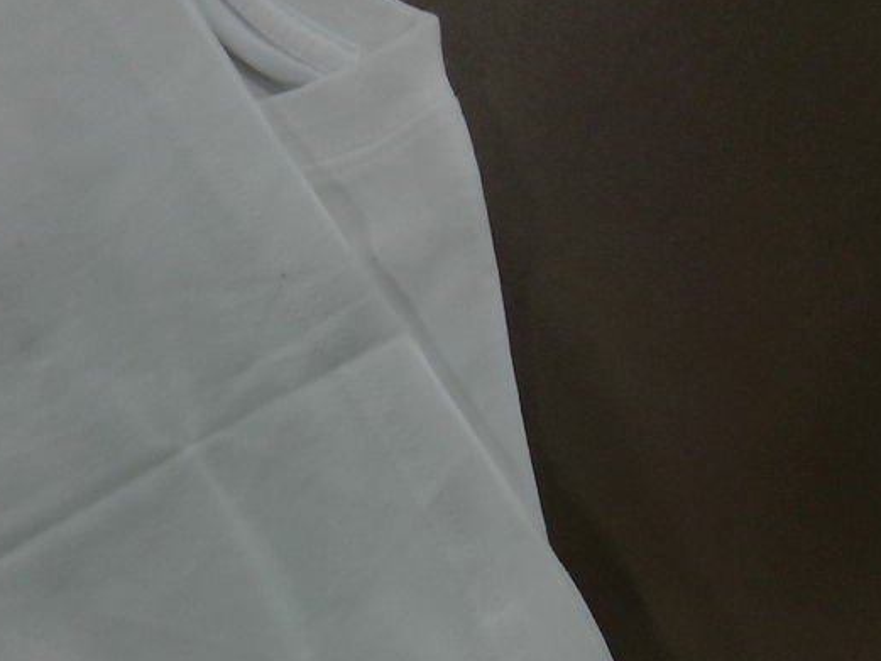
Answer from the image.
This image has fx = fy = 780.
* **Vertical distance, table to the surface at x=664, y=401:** 0 mm
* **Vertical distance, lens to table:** 198 mm
